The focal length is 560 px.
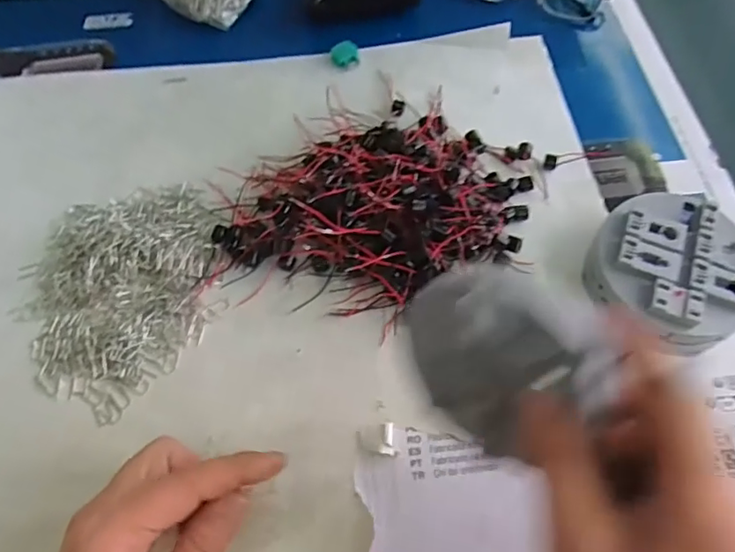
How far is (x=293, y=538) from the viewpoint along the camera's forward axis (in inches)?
12.46

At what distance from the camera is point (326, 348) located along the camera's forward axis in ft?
1.23

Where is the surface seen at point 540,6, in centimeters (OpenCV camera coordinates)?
(16.6, -25.8, 53.3)

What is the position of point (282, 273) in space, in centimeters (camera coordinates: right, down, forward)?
(-6.1, -0.2, 39.8)

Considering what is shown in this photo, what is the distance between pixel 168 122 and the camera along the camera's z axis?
0.47m

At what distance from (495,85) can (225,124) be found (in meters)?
0.24

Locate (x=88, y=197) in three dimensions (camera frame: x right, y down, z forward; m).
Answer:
(-0.221, -0.062, 0.439)

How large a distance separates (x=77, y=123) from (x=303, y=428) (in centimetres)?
32.4

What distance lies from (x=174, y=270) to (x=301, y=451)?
0.16 meters

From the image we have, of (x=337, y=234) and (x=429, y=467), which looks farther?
(x=337, y=234)

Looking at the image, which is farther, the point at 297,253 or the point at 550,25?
the point at 550,25

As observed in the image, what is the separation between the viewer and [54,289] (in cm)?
39.3

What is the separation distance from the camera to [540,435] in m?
0.23

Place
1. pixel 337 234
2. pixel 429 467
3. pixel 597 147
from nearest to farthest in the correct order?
pixel 429 467 → pixel 337 234 → pixel 597 147

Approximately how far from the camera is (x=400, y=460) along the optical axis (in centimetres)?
33.8

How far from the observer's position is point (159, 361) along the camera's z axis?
0.37m

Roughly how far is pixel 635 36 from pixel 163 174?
1.448 feet

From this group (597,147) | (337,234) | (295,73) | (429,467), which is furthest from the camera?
(295,73)

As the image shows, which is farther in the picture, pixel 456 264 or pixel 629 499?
pixel 456 264

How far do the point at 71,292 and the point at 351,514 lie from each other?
0.803 ft

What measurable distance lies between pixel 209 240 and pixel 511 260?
0.727ft

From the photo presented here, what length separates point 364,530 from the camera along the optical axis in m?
0.32

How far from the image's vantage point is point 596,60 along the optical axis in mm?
497
